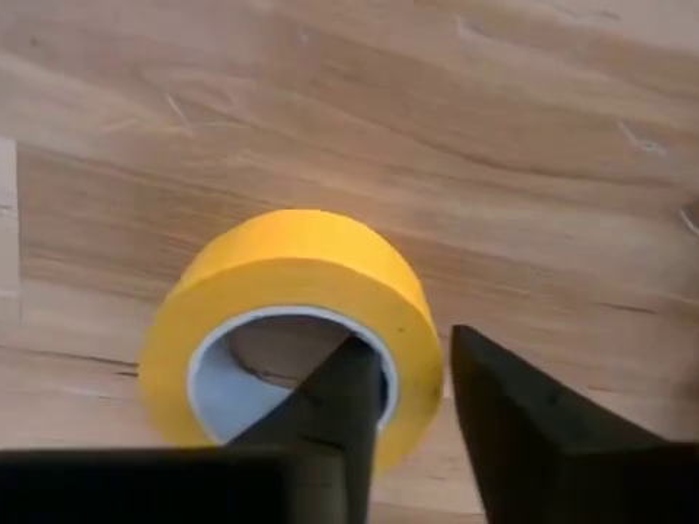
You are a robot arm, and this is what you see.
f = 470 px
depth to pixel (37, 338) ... 120 millimeters
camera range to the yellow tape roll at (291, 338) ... 115 millimeters
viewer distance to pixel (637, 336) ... 122 millimeters
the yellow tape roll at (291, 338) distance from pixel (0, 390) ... 79 millimeters
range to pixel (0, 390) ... 126 millimeters
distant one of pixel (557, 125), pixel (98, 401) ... Pixel (98, 401)
